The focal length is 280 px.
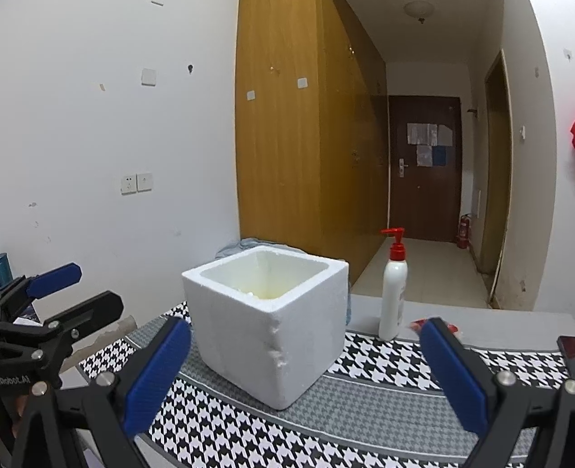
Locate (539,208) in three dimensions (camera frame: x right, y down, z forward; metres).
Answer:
(1.336, -0.147, 1.014)

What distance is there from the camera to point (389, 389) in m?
0.33

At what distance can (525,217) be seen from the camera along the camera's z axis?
1.23 metres

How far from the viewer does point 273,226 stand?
5.743 ft

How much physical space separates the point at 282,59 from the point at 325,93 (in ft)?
1.11

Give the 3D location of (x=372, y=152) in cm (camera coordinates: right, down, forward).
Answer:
(86.5, -84.2, 266.6)

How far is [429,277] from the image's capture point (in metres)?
2.43

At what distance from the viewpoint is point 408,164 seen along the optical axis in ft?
11.47

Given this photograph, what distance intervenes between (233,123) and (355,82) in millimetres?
1113

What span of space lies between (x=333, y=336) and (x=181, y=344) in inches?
12.87

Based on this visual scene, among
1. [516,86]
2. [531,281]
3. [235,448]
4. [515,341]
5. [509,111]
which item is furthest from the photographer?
[509,111]

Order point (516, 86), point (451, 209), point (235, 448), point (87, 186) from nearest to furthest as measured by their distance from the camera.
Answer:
point (235, 448) → point (87, 186) → point (516, 86) → point (451, 209)

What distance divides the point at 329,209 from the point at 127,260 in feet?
3.87

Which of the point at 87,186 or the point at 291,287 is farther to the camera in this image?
the point at 87,186

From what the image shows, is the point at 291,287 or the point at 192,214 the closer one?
the point at 291,287

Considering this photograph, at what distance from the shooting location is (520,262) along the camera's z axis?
1262 mm

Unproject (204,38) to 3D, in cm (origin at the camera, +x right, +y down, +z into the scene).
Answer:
(-52.1, -117.6, 131.8)

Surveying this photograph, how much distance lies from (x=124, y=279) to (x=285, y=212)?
1.00 metres

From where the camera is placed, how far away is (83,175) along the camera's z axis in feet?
2.96

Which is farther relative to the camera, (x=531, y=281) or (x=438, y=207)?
(x=438, y=207)

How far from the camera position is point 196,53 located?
130.4cm

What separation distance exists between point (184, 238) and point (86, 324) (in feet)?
4.62

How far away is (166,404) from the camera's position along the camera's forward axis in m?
0.31
